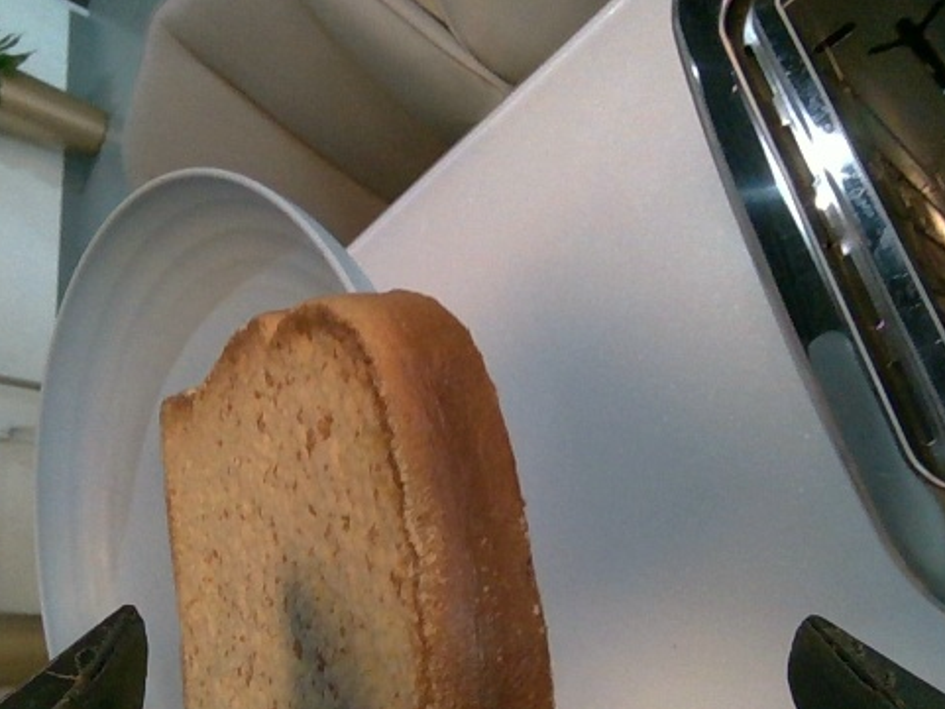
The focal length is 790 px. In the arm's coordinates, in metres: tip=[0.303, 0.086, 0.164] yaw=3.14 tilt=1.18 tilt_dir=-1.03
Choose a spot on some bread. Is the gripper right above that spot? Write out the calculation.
Bread: pixel (346, 611)
Where the gripper would land: (463, 639)
Gap right in the image: about -0.021 m
Gap up in the image: about 0.006 m
Image right, in the arm's axes = (cos(yaw), sin(yaw)) = (cos(3.14), sin(3.14)) = (-1.000, 0.002)
Image up, in the arm's axes = (-sin(yaw), cos(yaw)) = (-0.002, -1.000)
Move = gap right * image right + gap up * image up = -0.021 * (-1.000, 0.002) + 0.006 * (-0.002, -1.000) = (0.021, -0.006) m
New position = tip + move = (0.303, 0.086) + (0.021, -0.006) = (0.324, 0.080) m
Distance to move = sqrt(0.021^2 + (-0.006)^2) = 0.022 m
Lined up (within 0.02 m)? 0.022 >= 0.02, so no
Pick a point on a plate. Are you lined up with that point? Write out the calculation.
Plate: pixel (118, 417)
Where the gripper would land: (463, 639)
Gap right in the image: about -0.179 m
Gap up in the image: about 0.099 m
Image right, in the arm's axes = (cos(yaw), sin(yaw)) = (cos(3.14), sin(3.14)) = (-1.000, 0.002)
Image up, in the arm's axes = (-sin(yaw), cos(yaw)) = (-0.002, -1.000)
Move = gap right * image right + gap up * image up = -0.179 * (-1.000, 0.002) + 0.099 * (-0.002, -1.000) = (0.179, -0.099) m
New position = tip + move = (0.303, 0.086) + (0.179, -0.099) = (0.482, -0.013) m
Distance to move = sqrt(0.179^2 + (-0.099)^2) = 0.205 m
Lined up (within 0.02 m)? 0.205 >= 0.02, so no
